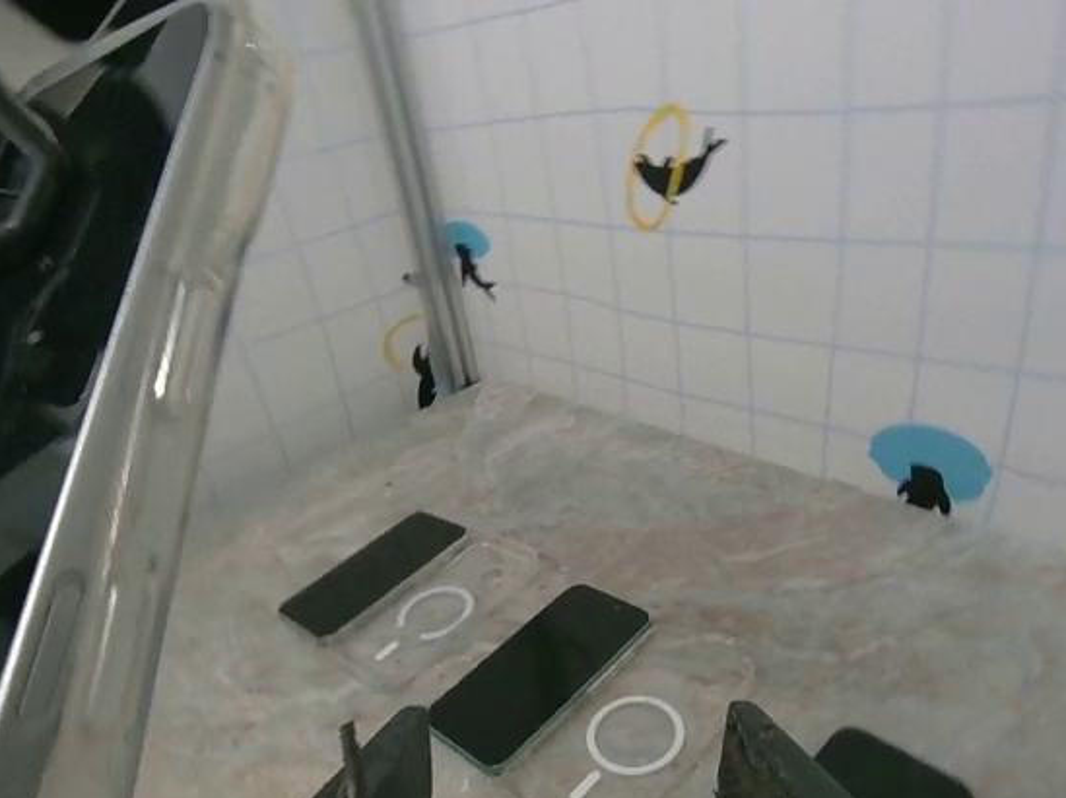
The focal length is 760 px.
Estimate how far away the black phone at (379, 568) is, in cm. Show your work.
True size ≈ 14.3 cm
Endpoints: (299, 624), (447, 521)
Size in the image = √((447 − 299)² + (624 − 521)²) = 180 px
Depth = focal length × true size / size in the image = 760 × 14.3 / 180 = 60.4 cm
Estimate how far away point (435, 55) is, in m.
0.754
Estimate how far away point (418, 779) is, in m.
0.092
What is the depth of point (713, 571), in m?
0.538
